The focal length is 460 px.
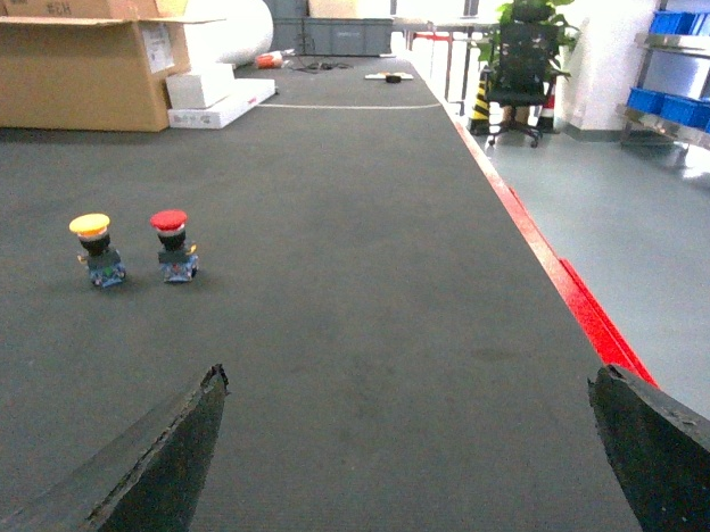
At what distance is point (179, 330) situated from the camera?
0.460m

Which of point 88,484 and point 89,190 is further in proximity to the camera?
point 89,190

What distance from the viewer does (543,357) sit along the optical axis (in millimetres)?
426

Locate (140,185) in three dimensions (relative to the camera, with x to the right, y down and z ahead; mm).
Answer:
(-387, -145, 833)

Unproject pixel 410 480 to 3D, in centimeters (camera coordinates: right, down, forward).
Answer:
(3.8, 15.0, 31.4)

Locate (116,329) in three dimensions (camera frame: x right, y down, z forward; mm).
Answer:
(-238, 63, 460)

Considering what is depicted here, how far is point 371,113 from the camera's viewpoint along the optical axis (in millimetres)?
1362

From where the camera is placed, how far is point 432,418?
36.0 centimetres

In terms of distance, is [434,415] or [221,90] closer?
[434,415]

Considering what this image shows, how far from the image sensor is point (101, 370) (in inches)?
16.13

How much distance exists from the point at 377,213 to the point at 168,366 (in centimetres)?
41.8

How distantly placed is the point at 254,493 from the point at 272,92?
151.6 cm

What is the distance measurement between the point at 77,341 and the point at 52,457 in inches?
5.50

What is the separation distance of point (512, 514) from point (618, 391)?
250 mm

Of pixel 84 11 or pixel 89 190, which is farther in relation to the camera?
pixel 84 11

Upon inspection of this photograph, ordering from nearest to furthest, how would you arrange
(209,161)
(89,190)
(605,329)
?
(605,329), (89,190), (209,161)

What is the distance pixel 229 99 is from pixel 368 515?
1.246 metres

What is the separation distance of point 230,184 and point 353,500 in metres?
0.662

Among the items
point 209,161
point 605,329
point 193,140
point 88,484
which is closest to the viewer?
point 88,484

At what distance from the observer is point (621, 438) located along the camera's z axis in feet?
0.289

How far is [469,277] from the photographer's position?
557 millimetres

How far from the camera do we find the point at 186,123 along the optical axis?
1188 mm

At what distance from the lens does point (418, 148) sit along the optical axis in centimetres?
104.8
